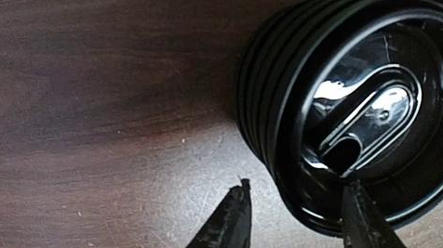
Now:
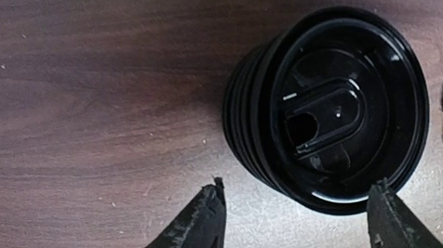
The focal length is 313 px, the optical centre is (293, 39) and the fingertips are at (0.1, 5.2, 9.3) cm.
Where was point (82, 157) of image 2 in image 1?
[40, 159]
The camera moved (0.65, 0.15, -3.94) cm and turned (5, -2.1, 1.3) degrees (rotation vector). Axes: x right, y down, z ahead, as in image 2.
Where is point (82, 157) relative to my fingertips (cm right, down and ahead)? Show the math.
Match in image 1: (40, 159)
Lens distortion: too large to triangulate
Estimated depth ~ 15.4 cm
Right of the camera ~ -13.1 cm
Down from the camera ~ 7.3 cm
From the fingertips = (right, down, depth) - fingertips = (-13.1, 7.3, 15.4) - (0.1, 5.2, 9.3) = (-13.2, 2.1, 6.1) cm
Between the fingers? no
